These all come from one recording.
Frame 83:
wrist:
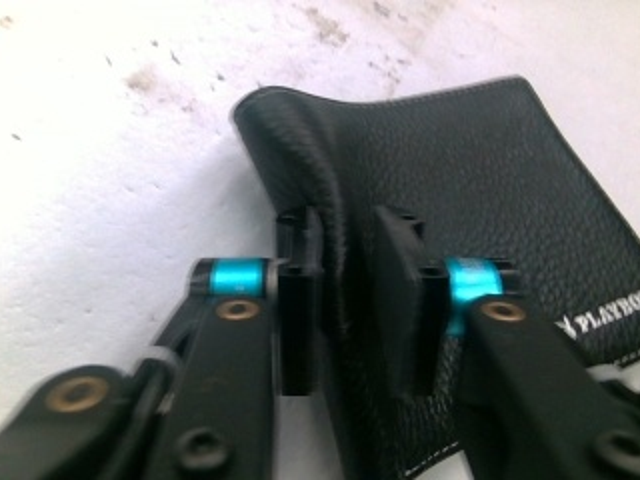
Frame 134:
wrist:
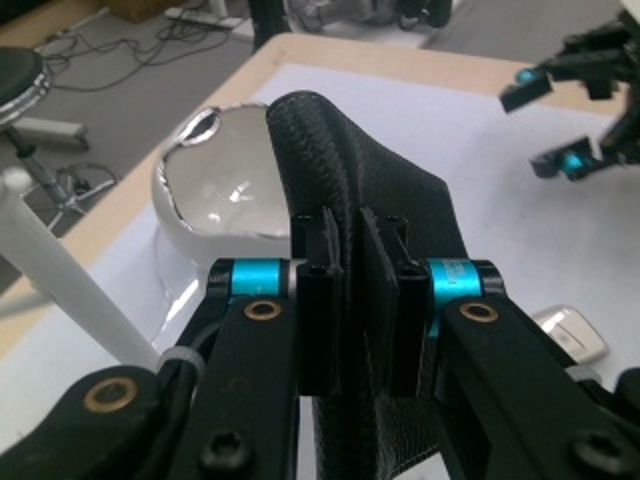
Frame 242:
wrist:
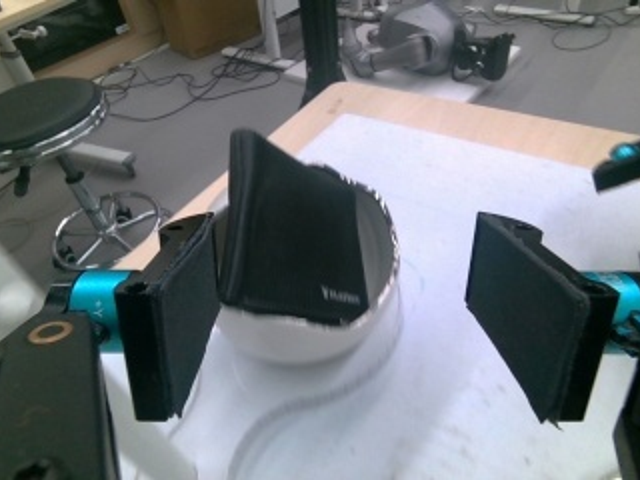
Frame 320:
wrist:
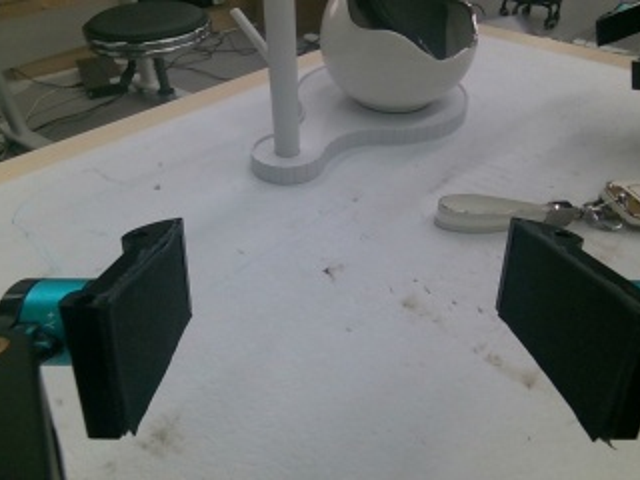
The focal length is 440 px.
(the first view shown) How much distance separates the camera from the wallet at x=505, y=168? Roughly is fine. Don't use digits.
Fifteen centimetres.
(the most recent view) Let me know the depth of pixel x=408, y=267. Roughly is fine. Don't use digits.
Twenty-seven centimetres.
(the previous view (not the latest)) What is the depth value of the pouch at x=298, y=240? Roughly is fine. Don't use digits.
Twenty-five centimetres.
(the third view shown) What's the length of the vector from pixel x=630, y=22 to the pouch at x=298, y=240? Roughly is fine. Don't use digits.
Two hundred sixty centimetres.
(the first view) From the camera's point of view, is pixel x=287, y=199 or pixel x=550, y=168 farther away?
Pixel x=550, y=168.
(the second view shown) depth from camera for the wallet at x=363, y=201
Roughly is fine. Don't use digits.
Twelve centimetres.
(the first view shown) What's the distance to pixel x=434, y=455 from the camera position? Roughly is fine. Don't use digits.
Nine centimetres.
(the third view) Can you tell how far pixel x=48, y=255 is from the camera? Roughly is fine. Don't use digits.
One hundred thirty-six centimetres.
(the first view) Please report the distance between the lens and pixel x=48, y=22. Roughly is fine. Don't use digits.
Fourteen centimetres.
